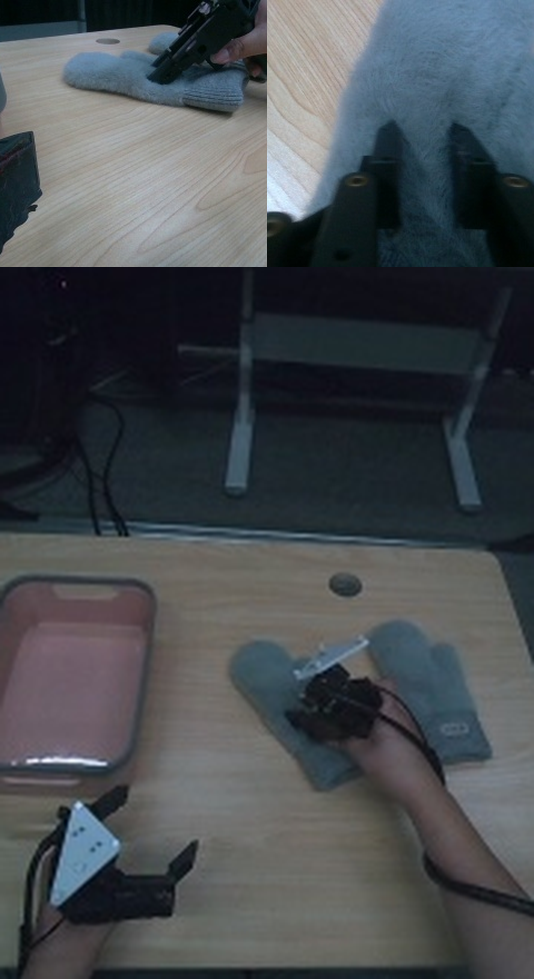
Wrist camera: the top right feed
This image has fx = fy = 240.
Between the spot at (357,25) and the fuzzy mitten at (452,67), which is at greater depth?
I'd go with the spot at (357,25).
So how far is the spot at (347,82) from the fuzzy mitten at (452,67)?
Roughly 5.2 cm in a straight line.
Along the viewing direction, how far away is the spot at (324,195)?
Around 10.5 cm.
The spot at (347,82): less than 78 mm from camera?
No.
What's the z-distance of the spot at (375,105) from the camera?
10.6 cm from the camera.
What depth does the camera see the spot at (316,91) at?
The spot at (316,91) sits about 12.7 cm away.
